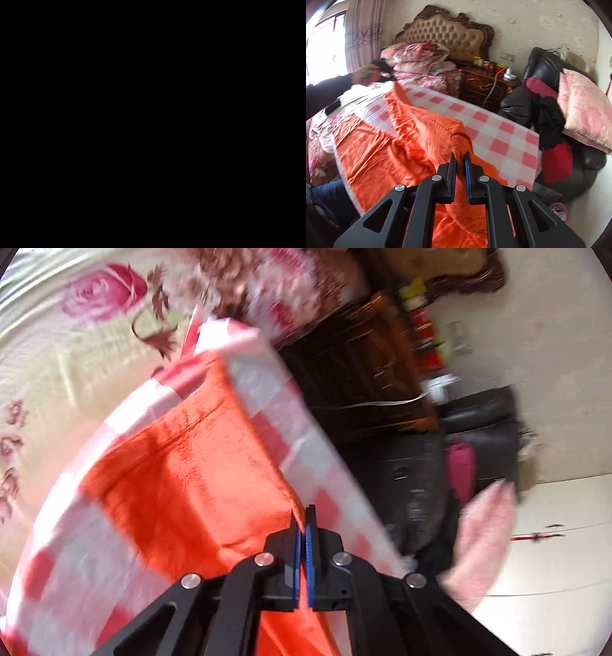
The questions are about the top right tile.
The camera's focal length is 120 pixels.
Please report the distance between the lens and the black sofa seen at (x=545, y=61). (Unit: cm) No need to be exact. 71 cm
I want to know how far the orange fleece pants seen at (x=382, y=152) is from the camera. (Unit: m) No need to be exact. 0.29 m
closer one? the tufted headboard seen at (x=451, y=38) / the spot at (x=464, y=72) The spot at (x=464, y=72)
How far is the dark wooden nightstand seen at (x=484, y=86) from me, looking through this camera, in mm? 1046 mm
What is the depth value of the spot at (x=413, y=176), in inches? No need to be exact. 10 in
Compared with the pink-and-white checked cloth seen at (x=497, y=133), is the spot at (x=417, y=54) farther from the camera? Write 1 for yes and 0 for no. 1
